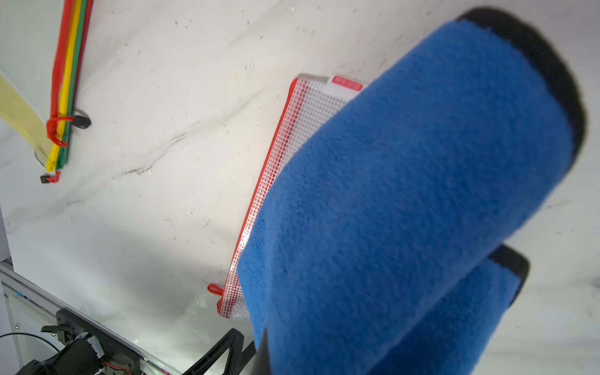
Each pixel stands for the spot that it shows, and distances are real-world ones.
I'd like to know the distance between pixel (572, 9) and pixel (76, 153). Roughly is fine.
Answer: 0.52 metres
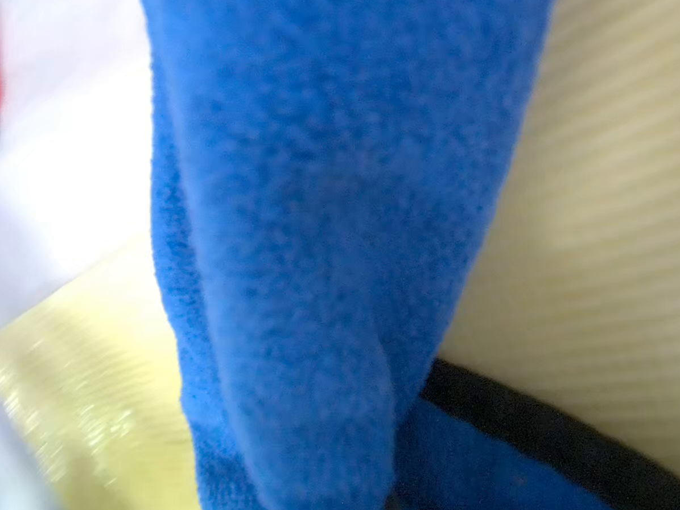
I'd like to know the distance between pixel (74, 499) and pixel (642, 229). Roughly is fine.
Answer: 0.27 metres
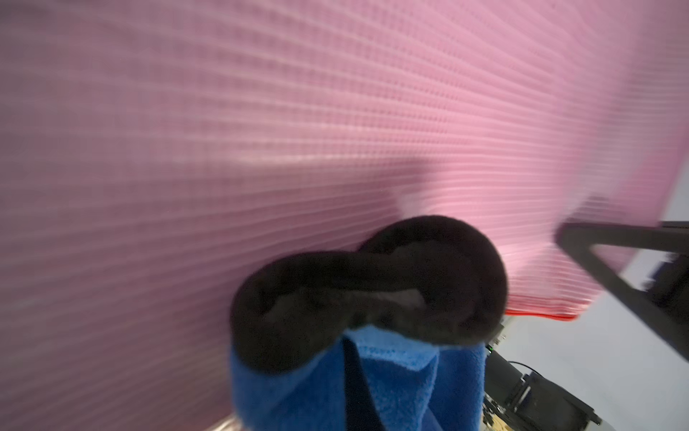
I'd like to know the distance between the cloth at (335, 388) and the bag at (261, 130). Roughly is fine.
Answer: 0.07 metres
